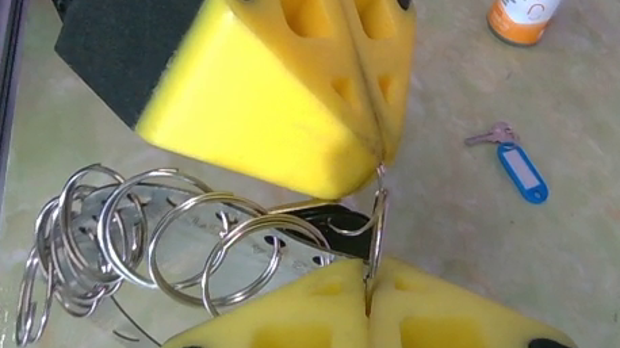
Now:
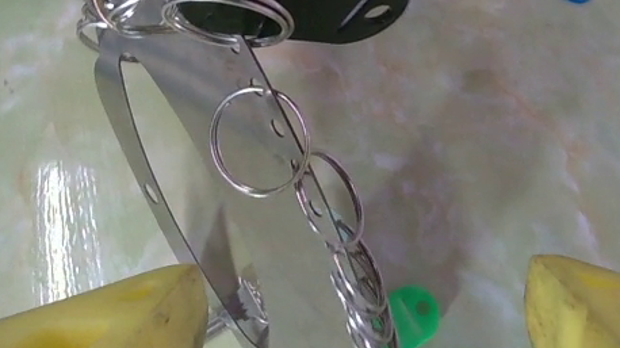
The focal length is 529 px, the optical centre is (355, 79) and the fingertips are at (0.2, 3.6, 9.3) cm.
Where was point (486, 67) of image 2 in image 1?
[461, 257]
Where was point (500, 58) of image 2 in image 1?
[472, 250]
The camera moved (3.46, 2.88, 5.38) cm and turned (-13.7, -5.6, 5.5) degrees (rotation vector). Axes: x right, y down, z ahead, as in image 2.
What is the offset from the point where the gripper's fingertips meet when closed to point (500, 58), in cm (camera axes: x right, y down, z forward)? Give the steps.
In image 1: (472, 250)
Lens distortion: small
With the camera's turn undone = (472, 250) rotated by (13.7, 5.6, -5.5) degrees = (531, 107)
Parallax in y = 107 - 58 = 49 px
Pixels from centre = 107 - 79 = 28 px
Depth = (focal length * move down - pixels from centre * move ahead) / parallax = (529 * 2.88 - 28 * 5.38) / 49 = (1523.52 - 150.64) / 49 = 1372.88 / 49 = 28.0 cm
Right of the camera = (x - centre x) * depth / focal length = (500 - 355) * 28.0 / 529 = 7.7 cm
Down from the camera = (y - centre y) * depth / focal length = (58 - 79) * 28.0 / 529 = -1.1 cm
From the fingertips = (right, down, depth) - fingertips = (7.7, -1.1, 28.0) - (0.2, 3.6, 9.3) = (7.5, -4.7, 18.7) cm
Between the fingers? no
